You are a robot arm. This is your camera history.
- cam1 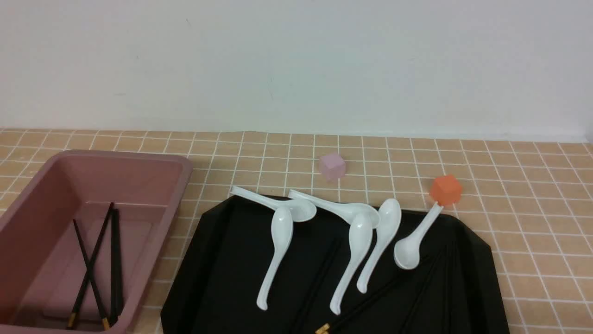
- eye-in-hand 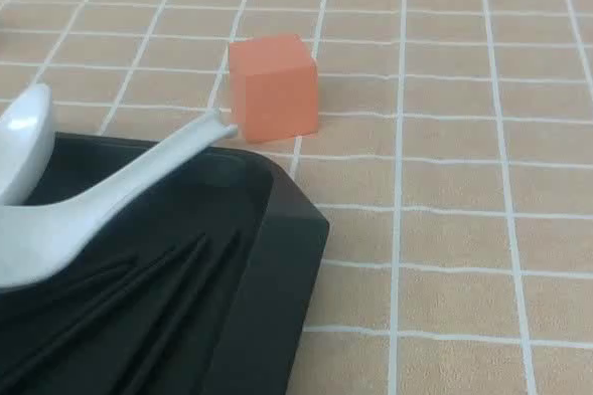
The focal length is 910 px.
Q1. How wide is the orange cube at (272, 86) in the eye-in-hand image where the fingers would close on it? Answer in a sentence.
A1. The physical width of the orange cube at (272, 86) in the eye-in-hand image comes out to 1.7 inches.

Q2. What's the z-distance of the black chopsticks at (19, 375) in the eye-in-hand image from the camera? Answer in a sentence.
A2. By my estimate, the black chopsticks at (19, 375) in the eye-in-hand image is 13.4 inches from the camera.

